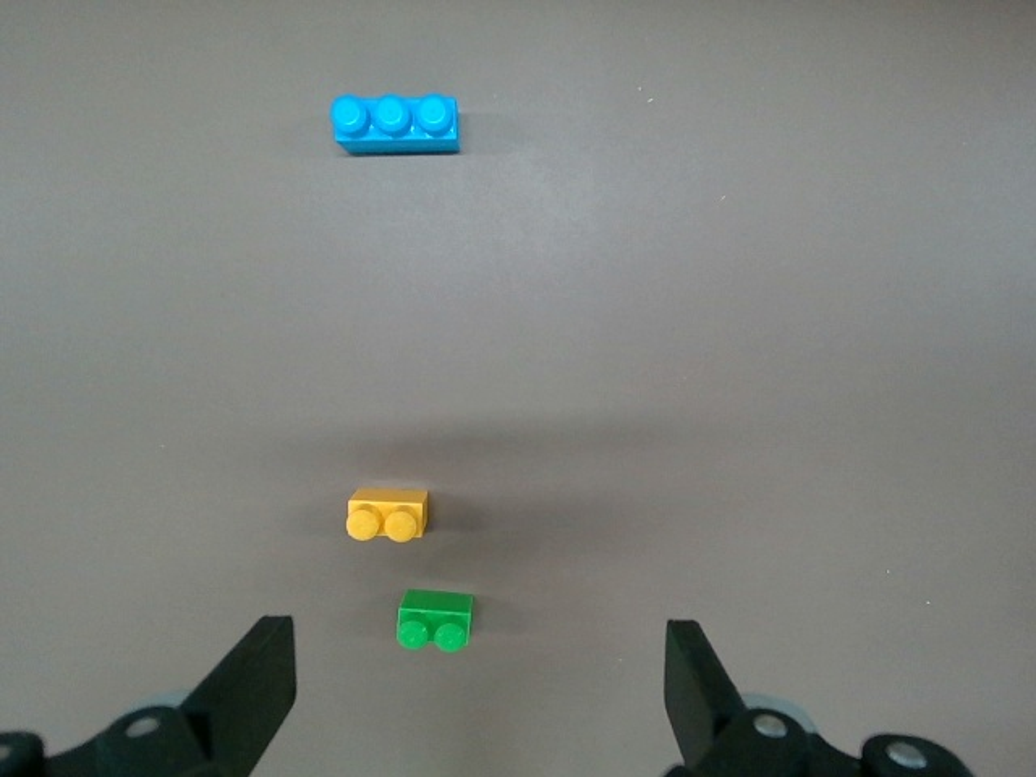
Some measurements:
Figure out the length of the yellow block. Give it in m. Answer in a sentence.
Measured end to end, the yellow block is approximately 0.065 m.
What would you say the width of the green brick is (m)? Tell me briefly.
For the green brick, the width is 0.061 m.
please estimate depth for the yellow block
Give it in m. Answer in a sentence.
The picture puts the yellow block at a depth of 0.517 m.
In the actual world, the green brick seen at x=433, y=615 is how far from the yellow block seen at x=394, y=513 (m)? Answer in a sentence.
The 3D distance between the green brick seen at x=433, y=615 and the yellow block seen at x=394, y=513 comes to 0.099 m.
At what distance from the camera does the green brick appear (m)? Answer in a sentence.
Seen from the camera, the green brick lies at a depth of 0.539 m.
